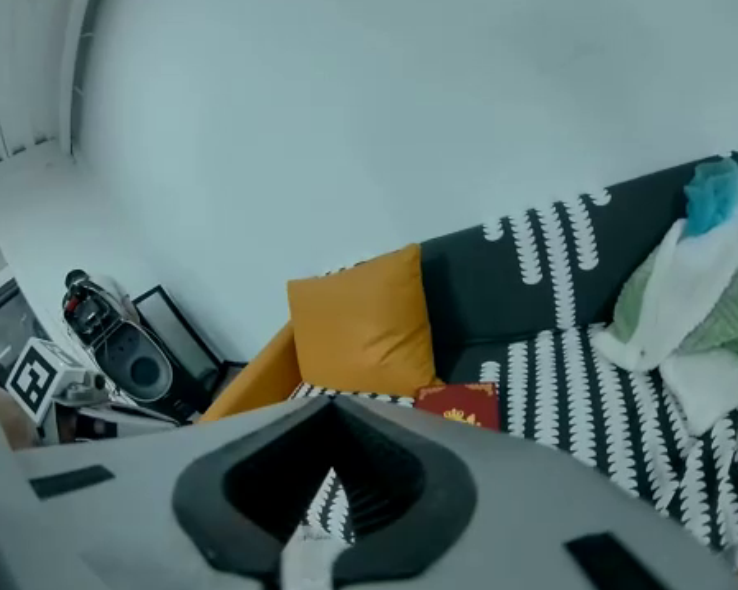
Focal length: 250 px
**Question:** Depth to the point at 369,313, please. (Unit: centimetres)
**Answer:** 60.2cm

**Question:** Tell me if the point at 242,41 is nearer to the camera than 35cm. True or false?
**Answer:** false

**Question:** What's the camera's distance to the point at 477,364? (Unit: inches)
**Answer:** 24.3in

